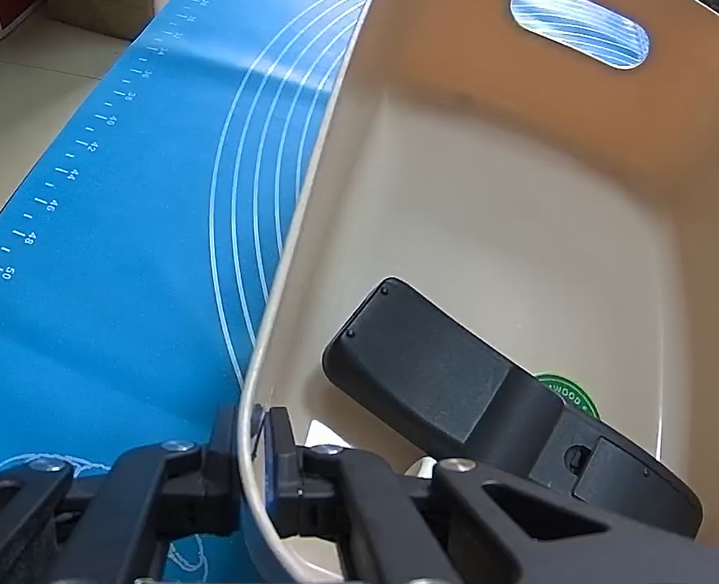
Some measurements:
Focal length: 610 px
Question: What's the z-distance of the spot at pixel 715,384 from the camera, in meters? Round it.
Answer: The depth is 0.25 m.

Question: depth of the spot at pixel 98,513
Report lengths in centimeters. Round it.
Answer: About 7 cm from the camera.

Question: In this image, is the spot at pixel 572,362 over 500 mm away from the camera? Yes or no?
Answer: no

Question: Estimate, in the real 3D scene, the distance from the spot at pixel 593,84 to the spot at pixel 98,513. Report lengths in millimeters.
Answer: Somewhere around 330 mm.

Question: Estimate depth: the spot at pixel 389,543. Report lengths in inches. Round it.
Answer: It's about 3 in away.

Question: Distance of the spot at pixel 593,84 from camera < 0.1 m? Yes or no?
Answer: no

